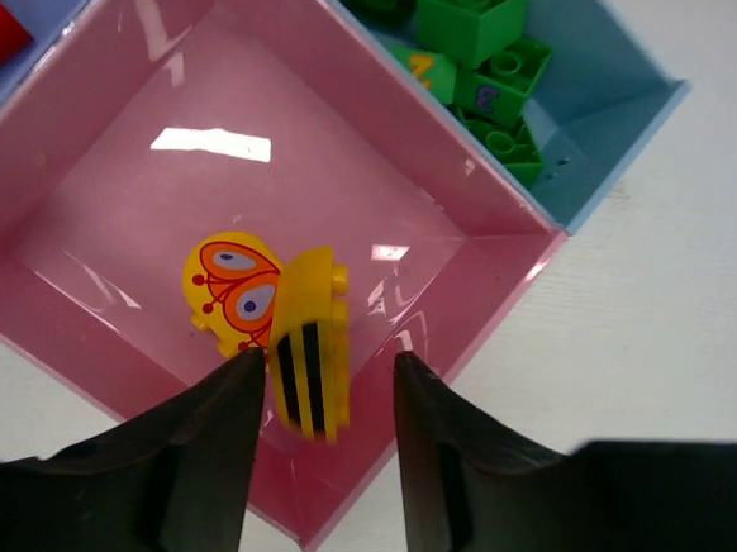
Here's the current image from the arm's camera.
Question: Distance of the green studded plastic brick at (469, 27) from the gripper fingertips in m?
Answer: approx. 0.138 meters

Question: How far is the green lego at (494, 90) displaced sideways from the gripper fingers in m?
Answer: 0.067 meters to the right

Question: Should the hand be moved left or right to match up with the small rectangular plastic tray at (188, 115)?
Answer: left

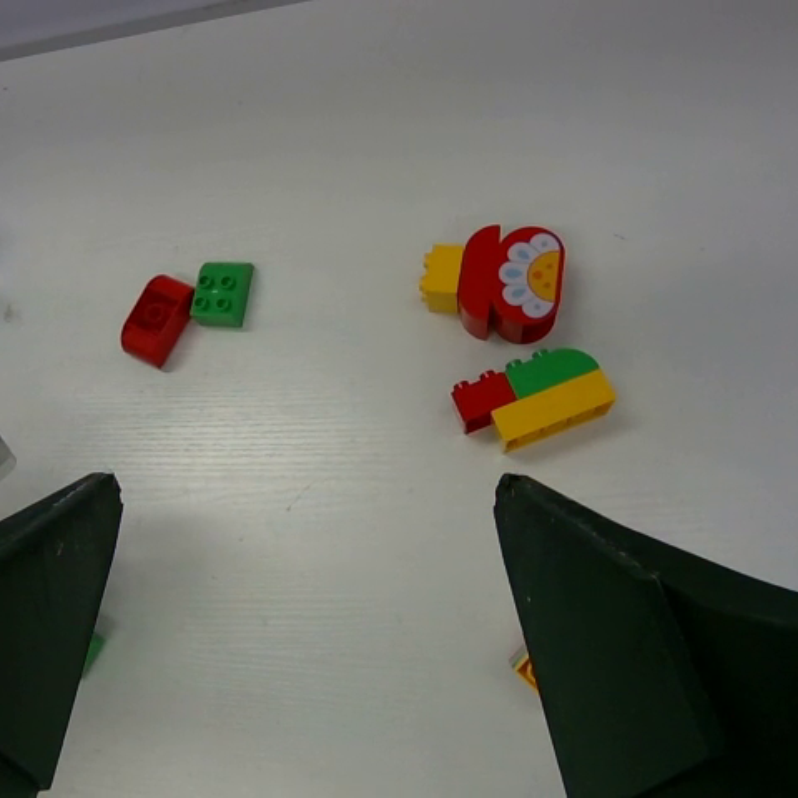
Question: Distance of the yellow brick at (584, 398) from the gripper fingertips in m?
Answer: approx. 0.253 meters

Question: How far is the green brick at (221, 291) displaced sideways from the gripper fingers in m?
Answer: 0.057 meters to the left

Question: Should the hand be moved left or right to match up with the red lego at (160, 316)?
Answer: left

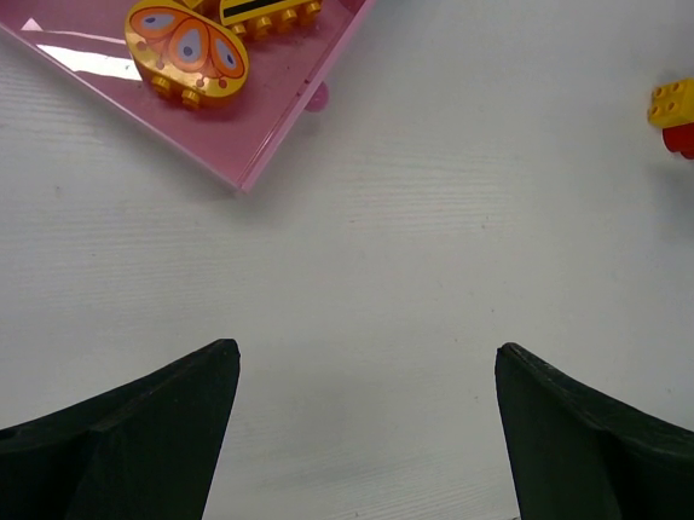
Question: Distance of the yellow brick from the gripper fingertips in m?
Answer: approx. 0.385 meters

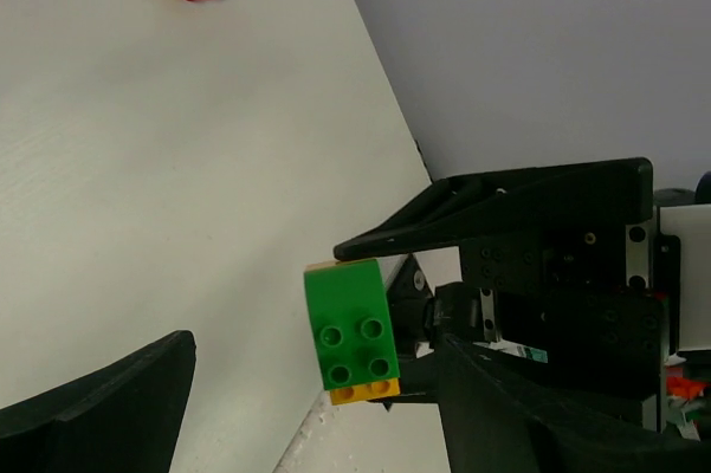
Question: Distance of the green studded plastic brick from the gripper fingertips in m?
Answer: approx. 0.041 meters

